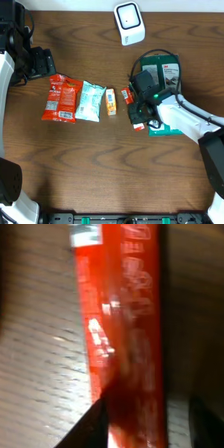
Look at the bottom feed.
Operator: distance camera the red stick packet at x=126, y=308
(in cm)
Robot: 8.6 cm.
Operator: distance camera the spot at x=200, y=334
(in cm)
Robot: 8.9 cm.
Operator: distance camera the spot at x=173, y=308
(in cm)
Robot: 8.9 cm.
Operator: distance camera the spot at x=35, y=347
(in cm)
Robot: 10.6 cm.
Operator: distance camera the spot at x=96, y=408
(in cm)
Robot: 8.6 cm.
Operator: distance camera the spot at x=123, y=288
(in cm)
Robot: 8.5 cm.
